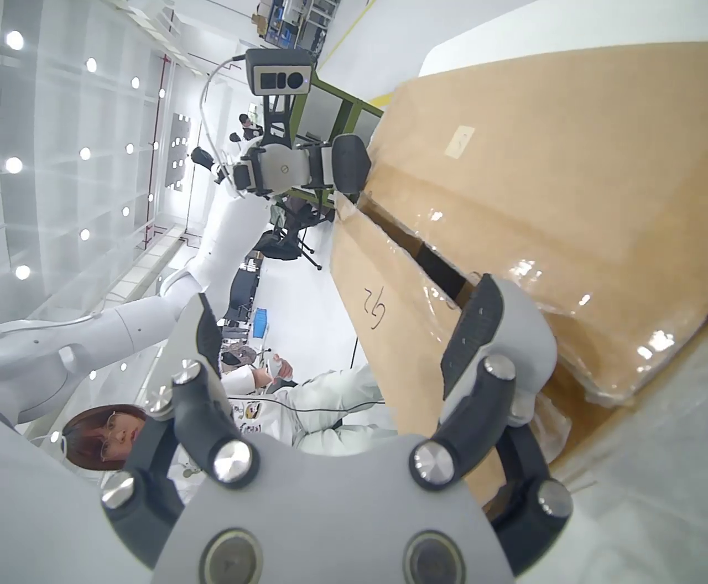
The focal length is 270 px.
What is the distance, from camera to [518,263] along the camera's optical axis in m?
0.114

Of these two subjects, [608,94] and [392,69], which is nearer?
[608,94]

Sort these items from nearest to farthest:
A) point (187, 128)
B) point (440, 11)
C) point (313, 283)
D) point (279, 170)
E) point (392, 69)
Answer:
point (279, 170), point (440, 11), point (392, 69), point (313, 283), point (187, 128)

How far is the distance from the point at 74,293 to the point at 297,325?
4.341m

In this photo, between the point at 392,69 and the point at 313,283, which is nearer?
the point at 392,69

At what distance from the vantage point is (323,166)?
0.294 metres

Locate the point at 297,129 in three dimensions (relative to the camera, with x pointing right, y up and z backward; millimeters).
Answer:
(-260, 881, -1489)

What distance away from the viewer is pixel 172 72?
535.3cm

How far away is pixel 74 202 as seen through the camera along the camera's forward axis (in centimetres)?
407.5

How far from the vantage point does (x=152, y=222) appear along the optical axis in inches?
235.46

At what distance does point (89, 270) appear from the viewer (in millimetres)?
4640

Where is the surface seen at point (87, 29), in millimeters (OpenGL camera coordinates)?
(-3823, 3825, -3385)

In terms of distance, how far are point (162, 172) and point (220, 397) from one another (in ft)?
24.409

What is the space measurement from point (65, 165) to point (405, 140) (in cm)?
581.8

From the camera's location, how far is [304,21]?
4452 millimetres

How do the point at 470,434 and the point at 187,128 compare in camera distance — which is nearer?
the point at 470,434

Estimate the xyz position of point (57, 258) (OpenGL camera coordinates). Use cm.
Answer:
(-455.1, 40.4, -395.1)

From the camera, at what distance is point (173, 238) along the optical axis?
596.5cm

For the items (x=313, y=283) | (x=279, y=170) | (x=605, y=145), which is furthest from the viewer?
(x=313, y=283)

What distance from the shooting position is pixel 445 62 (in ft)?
1.476

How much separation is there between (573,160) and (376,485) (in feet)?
0.458

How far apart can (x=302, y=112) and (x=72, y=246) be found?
5145 mm

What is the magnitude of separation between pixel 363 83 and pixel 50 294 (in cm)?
551.7
